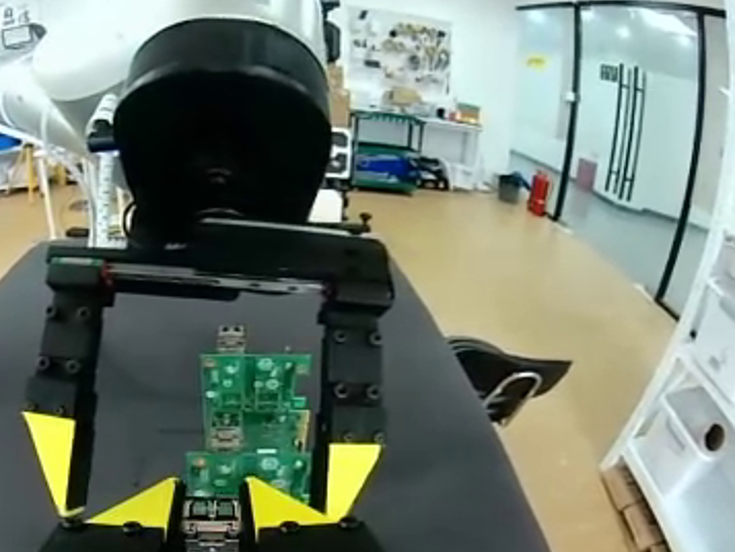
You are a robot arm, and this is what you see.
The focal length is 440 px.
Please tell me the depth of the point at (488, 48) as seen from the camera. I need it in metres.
Estimated at 4.283 metres.
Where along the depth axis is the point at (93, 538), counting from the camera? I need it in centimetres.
Depth: 5.9 centimetres.
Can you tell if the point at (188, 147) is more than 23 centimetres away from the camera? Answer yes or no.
no
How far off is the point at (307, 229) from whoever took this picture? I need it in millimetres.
Maybe 165 millimetres.
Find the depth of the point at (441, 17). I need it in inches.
It's 157.9 inches away.
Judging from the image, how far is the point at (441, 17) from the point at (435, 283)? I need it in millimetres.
Best guess: 3197 millimetres.
